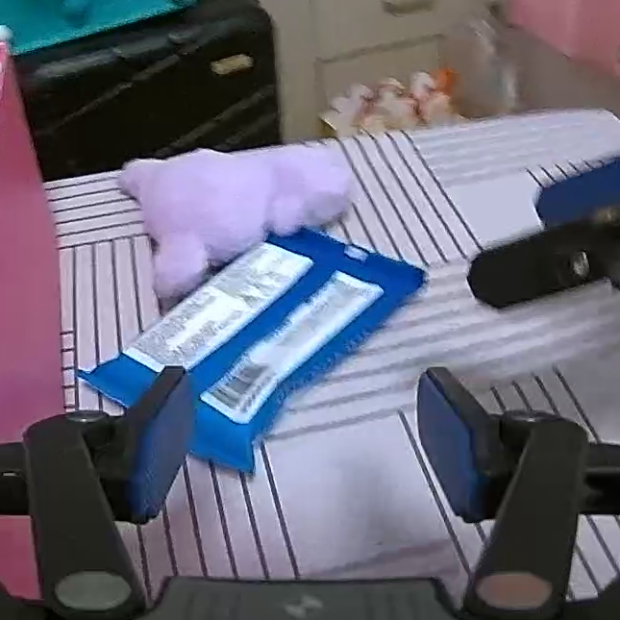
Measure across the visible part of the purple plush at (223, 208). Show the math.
Physical span ~ 10.2 cm
Edges: (147, 235), (346, 167)
Apparent span = sqrt((346 - 147)**2 + (235 - 167)**2) = 210 px
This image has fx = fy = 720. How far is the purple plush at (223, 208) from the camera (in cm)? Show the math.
Distance from the camera = focal length * physical span / apparent span = 720 * 10.2 / 210 = 35.0 cm
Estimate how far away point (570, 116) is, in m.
0.45
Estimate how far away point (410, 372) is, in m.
0.29
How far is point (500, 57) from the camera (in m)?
1.18
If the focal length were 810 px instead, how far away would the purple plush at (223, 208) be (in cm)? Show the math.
Distance from the camera = focal length * physical span / apparent span = 810 * 10.2 / 210 = 39.3 cm
